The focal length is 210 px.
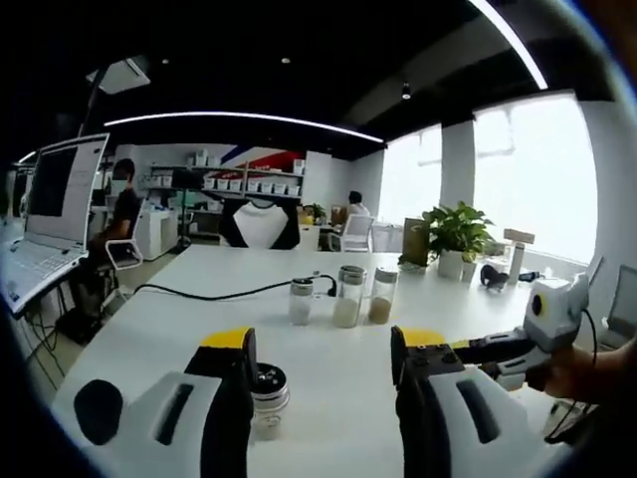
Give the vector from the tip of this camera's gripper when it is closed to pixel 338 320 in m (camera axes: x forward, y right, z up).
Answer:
(0.290, 0.031, -0.124)

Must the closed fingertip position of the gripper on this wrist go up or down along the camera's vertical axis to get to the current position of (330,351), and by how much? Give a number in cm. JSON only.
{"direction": "down", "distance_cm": 14.9}

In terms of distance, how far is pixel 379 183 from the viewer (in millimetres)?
4486

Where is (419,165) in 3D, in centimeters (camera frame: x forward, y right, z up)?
(330.6, 167.9, 126.7)

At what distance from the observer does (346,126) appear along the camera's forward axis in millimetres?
3960

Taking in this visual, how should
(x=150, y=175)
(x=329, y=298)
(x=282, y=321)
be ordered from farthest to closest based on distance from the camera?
(x=150, y=175)
(x=329, y=298)
(x=282, y=321)

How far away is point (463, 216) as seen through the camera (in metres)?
0.845

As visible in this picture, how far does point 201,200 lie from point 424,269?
5.185 m

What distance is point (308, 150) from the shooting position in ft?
17.530

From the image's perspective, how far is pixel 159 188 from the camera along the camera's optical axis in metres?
4.069

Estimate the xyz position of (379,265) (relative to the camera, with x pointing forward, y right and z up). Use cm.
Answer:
(103.1, 27.7, -14.3)

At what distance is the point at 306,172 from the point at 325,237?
8.710 feet

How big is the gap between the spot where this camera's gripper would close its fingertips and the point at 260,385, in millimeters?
90

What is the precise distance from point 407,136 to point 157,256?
4952 mm

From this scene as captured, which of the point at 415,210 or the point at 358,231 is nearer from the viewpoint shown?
the point at 358,231

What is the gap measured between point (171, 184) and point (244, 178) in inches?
81.56

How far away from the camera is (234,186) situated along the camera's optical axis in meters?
4.734

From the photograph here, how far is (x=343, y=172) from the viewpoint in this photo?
5.696 meters

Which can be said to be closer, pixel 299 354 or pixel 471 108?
pixel 299 354

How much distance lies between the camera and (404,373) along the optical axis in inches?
2.41

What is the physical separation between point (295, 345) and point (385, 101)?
3.504 m

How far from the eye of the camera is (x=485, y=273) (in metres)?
0.775

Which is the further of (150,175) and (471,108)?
(150,175)

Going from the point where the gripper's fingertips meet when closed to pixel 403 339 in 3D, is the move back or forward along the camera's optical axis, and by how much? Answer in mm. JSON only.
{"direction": "back", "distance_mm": 44}

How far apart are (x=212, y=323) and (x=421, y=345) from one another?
399 mm

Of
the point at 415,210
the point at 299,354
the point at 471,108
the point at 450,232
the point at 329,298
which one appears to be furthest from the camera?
the point at 415,210

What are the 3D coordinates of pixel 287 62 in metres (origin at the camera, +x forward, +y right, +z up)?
(1.668, -0.416, 1.910)
